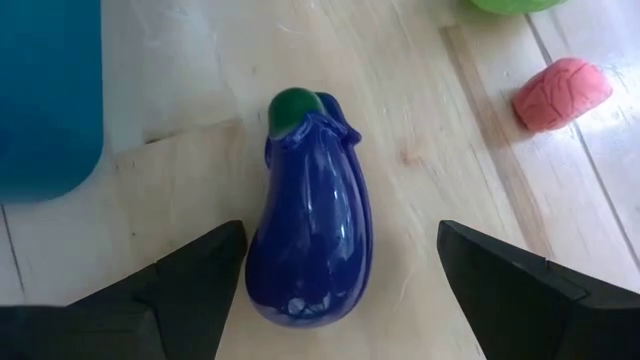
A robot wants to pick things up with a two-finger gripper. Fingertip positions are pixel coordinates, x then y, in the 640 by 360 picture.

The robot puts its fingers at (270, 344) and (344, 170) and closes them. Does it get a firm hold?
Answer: No

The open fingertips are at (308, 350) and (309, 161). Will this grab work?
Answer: No

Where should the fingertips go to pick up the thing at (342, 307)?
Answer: [[225, 198], [392, 204]]

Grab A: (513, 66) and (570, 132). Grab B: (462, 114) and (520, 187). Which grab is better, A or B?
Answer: A

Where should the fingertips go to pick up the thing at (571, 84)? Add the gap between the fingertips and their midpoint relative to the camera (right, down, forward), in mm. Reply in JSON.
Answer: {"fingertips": [[514, 51], [565, 156]], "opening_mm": 46, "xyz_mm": [88, -30, 128]}

